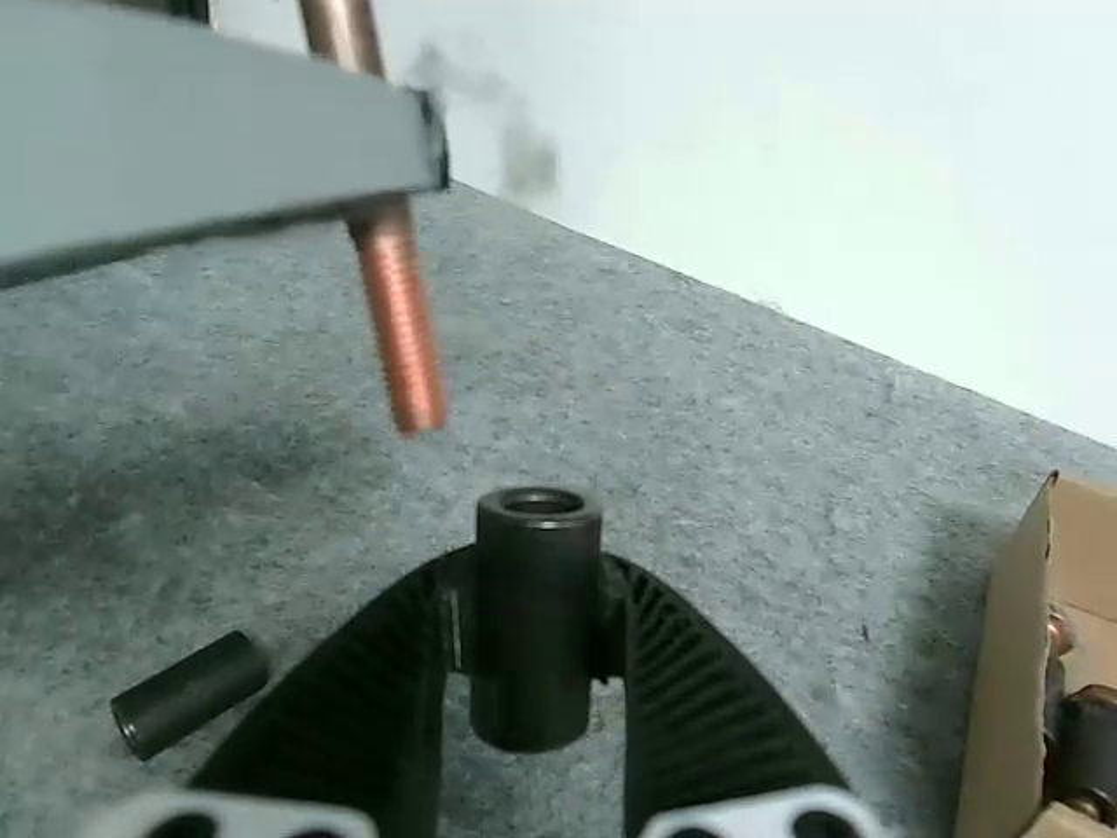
[request] What's the camera's distance to the loose black sleeve at x=189, y=692?
[reply] 0.202 m
[request] Not the length, the width: how wide is the loose black sleeve at x=189, y=692?
[reply] 0.017 m
